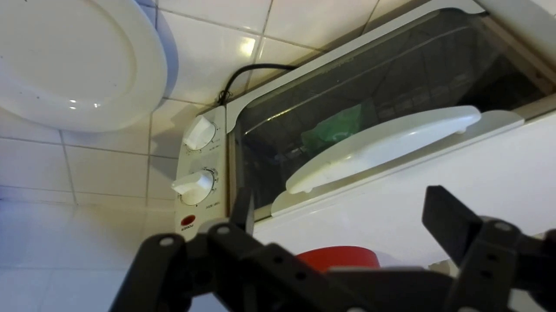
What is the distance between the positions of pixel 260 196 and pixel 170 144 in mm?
198

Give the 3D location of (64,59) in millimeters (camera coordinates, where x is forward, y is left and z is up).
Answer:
(340, 229, 106)

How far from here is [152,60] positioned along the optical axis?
34.4 centimetres

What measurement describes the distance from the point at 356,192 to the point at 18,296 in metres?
0.486

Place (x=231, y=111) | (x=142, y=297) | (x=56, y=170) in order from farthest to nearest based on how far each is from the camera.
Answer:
(x=56, y=170), (x=231, y=111), (x=142, y=297)

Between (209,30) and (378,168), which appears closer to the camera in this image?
(378,168)

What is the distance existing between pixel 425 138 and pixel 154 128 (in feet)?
1.153

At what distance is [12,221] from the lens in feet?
1.633

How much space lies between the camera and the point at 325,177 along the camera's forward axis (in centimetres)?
24.0

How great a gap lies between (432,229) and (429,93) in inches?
9.69

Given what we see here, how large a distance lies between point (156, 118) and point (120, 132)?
0.192 ft

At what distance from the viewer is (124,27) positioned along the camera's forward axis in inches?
12.51

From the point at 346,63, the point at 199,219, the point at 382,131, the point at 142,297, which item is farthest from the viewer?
the point at 346,63

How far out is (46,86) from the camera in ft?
1.178

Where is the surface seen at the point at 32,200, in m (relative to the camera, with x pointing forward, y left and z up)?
(0.523, 0.406, -0.070)

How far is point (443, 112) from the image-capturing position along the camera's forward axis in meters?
0.216

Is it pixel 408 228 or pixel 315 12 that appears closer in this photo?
pixel 408 228

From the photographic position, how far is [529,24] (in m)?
0.249

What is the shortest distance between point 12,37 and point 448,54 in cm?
43.4

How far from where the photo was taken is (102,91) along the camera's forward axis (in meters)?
0.372

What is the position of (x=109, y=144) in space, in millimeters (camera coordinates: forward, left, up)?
(452, 242, 19)

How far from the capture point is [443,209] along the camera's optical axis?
0.465 feet
